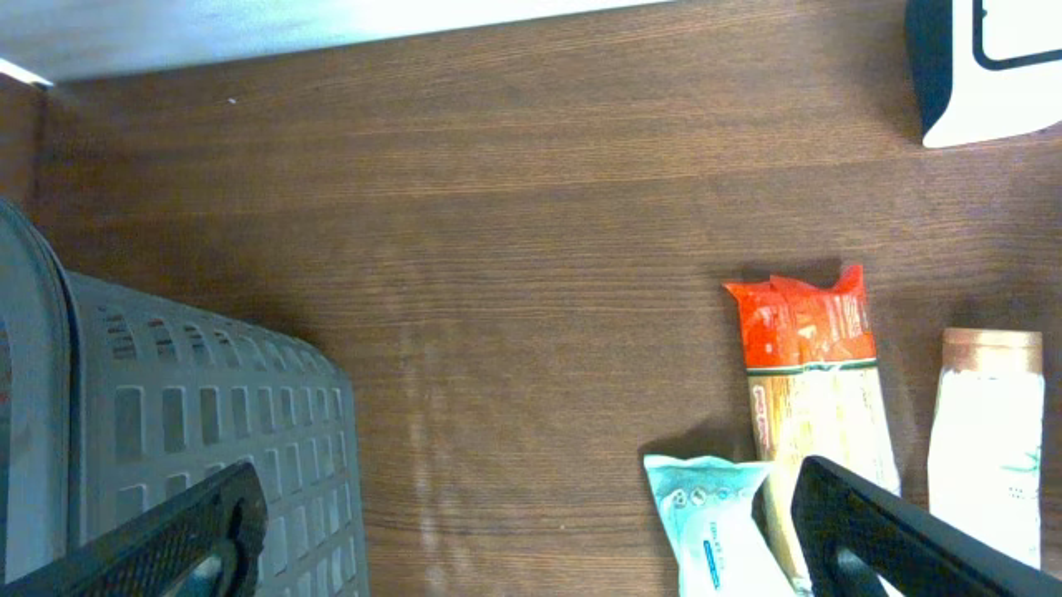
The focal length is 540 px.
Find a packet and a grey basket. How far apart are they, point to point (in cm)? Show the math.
Packet: at (805, 324), depth ≈ 35.1 cm
Grey basket: at (204, 392), depth ≈ 25.6 cm
Difference in the image plane ≈ 33.6 cm
Depth difference = 35.1 - 25.6 = 9.5 cm
Total distance = √(difference in the image plane² + depth difference²) = √(33.6² + 9.5²) = 34.9 cm
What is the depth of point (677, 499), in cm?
37.0
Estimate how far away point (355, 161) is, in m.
0.470
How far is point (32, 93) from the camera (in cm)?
53.5
